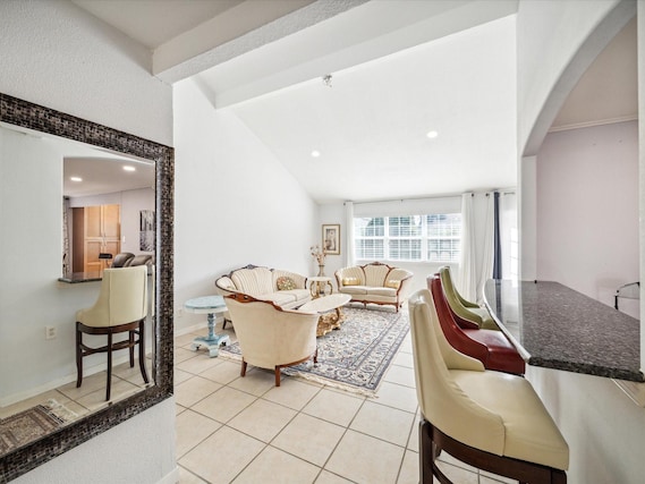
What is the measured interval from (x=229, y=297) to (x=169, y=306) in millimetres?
1129

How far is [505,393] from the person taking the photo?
4.16 ft

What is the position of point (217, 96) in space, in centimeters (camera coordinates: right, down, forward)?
(-172, -233, 434)

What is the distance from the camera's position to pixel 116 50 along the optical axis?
3.81 ft

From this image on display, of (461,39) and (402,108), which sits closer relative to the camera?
(461,39)

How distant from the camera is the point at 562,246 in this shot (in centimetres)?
254

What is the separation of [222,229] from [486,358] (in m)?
4.03

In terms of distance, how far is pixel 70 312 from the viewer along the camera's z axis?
1070 mm

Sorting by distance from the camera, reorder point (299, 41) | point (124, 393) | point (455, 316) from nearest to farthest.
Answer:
1. point (124, 393)
2. point (455, 316)
3. point (299, 41)

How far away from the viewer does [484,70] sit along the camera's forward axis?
3.51 meters

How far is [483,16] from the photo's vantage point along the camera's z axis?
8.75 feet

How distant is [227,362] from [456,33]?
432 cm

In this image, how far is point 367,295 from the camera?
5388 mm

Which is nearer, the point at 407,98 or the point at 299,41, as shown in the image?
the point at 299,41

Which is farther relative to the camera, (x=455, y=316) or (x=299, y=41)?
(x=299, y=41)

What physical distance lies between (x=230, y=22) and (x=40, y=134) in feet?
2.71

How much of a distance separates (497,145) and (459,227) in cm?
208

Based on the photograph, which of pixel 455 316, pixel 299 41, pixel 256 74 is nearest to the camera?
pixel 455 316

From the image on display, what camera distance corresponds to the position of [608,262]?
2.44m

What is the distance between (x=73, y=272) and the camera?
1084 mm

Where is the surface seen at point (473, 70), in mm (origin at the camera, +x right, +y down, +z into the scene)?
(1845, -2116, 3535)

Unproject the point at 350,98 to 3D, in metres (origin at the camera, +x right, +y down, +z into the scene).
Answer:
(0.41, -2.18, 4.21)

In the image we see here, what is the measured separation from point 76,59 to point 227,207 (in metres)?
3.74
